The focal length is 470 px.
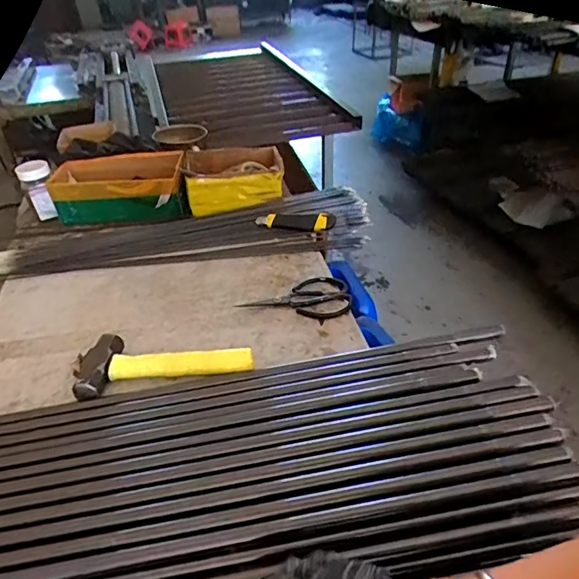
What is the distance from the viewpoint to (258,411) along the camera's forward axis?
1.894 feet

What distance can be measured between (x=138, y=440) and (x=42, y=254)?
516 mm

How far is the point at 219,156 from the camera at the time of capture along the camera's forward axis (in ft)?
3.372

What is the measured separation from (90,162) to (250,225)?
38.5 cm

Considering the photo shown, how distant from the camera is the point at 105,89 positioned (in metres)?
1.710

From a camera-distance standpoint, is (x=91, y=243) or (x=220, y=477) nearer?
(x=220, y=477)

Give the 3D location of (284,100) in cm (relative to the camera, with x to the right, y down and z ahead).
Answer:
(-1.9, -73.2, 180.9)

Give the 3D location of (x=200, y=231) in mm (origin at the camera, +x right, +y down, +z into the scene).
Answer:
(-182, -118, 952)

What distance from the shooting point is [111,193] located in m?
0.946

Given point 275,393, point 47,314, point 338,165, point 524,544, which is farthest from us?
point 338,165

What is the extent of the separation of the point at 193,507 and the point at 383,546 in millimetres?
189

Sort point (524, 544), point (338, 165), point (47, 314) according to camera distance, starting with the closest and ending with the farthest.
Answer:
point (524, 544) < point (47, 314) < point (338, 165)

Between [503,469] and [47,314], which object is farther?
[47,314]

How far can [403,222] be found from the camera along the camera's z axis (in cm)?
273.1

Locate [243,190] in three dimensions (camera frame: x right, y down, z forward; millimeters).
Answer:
(-98, -210, 989)

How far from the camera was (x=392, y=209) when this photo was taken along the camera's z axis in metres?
2.823

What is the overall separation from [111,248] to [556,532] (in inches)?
32.94

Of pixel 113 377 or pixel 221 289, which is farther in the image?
pixel 221 289

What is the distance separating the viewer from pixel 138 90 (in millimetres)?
1867

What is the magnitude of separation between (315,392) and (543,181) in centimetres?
203.7

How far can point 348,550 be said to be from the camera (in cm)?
43.8

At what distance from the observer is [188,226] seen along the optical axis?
3.165 ft

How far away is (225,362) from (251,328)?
3.97 inches
